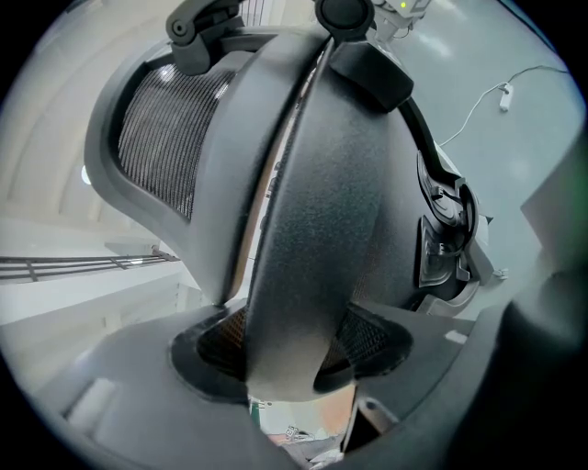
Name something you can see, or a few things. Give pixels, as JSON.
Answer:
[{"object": "padded black armrest", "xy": [317, 212]}]

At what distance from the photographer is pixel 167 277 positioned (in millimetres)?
1545
